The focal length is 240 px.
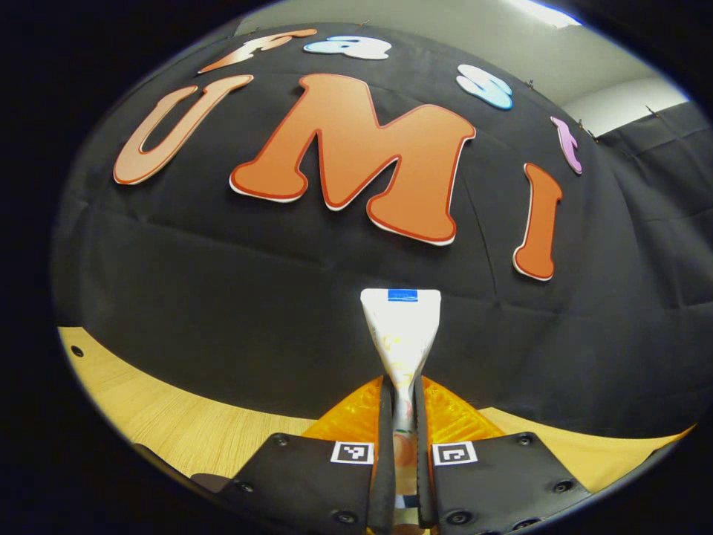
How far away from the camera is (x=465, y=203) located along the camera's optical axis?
386 mm

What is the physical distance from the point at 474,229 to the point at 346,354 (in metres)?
0.34

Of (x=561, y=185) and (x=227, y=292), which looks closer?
(x=227, y=292)

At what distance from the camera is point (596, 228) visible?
1.592 feet

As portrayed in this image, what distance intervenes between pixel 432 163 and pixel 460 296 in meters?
0.28

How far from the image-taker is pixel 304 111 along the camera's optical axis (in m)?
0.31

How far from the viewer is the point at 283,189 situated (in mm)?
319

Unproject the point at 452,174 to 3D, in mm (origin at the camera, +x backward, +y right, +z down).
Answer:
(-373, 165, -194)

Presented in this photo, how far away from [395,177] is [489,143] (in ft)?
0.88

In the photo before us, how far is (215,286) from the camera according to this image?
31.3cm

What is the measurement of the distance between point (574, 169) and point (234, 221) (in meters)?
0.94

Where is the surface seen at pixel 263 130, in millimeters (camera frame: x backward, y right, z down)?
(-305, -165, -248)

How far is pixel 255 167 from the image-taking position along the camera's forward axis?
12.12 inches

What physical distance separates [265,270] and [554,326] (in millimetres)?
682

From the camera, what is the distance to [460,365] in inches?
15.98

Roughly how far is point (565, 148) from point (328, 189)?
31.23 inches

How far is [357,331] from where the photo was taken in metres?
0.36

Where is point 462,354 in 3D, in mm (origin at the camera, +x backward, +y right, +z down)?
(-405, 202, 197)

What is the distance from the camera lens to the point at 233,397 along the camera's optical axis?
0.33 meters
